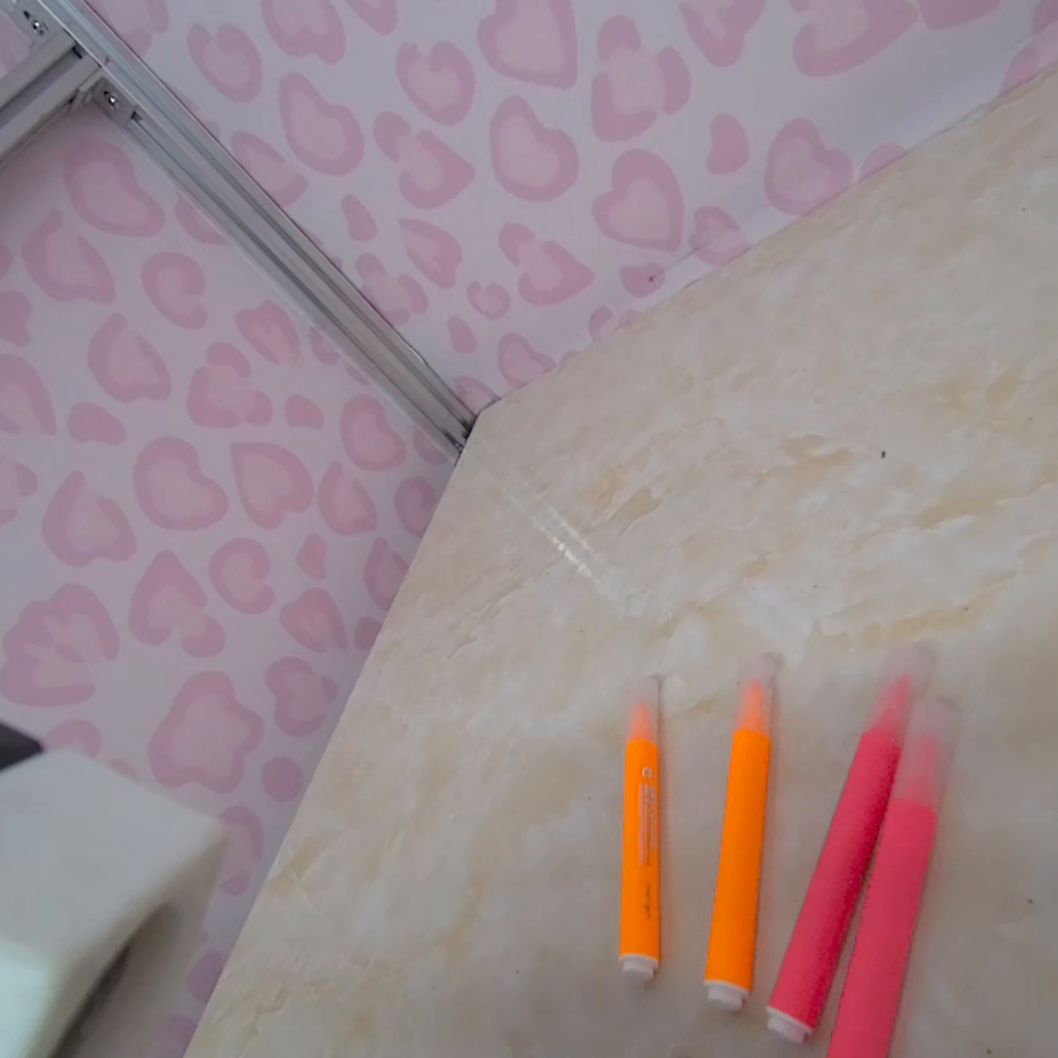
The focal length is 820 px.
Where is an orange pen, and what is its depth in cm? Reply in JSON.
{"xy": [754, 727], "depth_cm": 32.8}
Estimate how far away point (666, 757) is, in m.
0.365
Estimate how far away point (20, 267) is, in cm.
59.6
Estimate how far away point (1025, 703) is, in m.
0.268
